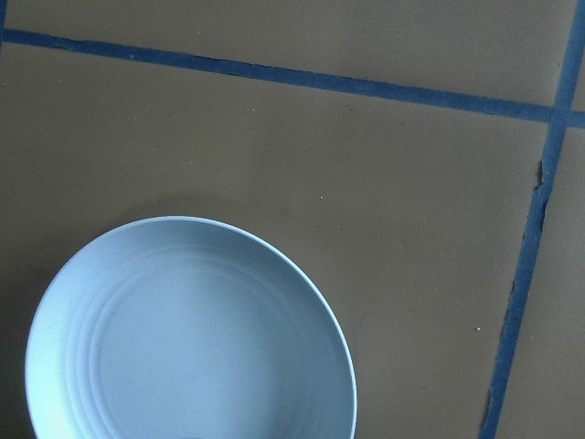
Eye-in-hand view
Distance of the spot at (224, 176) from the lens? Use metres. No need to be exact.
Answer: 0.30 metres
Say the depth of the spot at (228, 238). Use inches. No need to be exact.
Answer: 11 inches
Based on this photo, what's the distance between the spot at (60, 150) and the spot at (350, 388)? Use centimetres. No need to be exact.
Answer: 27 centimetres
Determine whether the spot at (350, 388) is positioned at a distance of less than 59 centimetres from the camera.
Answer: yes
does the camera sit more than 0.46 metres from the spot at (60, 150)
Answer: no
